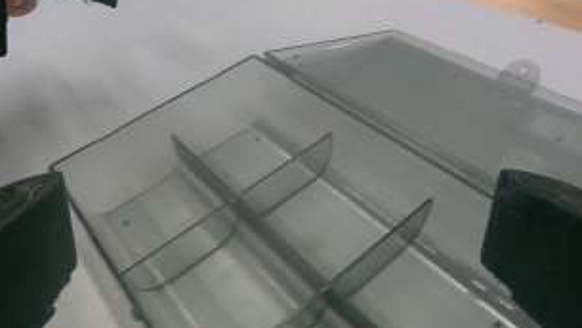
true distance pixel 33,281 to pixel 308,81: 6.8 inches.
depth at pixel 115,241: 8.0 inches.
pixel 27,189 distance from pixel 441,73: 10.4 inches.
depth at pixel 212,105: 9.0 inches.
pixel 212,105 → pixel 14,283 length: 6.9 inches.
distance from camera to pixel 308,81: 8.6 inches.
